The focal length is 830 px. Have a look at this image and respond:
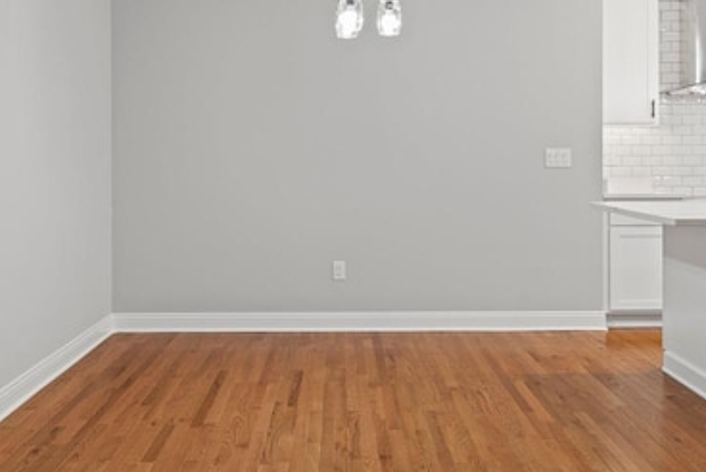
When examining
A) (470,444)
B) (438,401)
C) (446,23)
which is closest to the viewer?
(470,444)

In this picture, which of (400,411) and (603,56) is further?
(603,56)

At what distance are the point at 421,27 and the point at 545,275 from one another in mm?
1913

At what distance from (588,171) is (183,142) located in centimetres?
280

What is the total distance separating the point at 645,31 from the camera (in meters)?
5.81

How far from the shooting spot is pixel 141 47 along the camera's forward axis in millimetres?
5591

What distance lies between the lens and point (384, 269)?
18.8ft

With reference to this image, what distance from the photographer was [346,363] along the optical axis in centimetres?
480

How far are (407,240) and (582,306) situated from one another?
4.24ft

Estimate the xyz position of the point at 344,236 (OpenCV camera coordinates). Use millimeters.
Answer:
(-59, 3, 5706)

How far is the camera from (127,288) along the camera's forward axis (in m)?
5.72

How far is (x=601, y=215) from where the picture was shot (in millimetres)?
5711

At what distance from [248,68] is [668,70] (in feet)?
10.5

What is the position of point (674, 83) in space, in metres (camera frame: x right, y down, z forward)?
(2.46, -1.17, 6.24)

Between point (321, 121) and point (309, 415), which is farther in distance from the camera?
point (321, 121)

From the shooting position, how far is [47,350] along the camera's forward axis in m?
4.47

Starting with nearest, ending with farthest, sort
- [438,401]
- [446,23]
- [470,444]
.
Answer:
[470,444], [438,401], [446,23]

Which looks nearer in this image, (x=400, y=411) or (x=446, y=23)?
(x=400, y=411)

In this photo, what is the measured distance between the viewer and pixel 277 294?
5.74 meters

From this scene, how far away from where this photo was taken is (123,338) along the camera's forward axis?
18.0ft

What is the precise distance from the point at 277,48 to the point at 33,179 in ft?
6.72

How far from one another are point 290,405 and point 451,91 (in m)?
2.64

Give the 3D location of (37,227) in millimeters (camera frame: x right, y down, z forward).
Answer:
(-1623, -47, 4272)
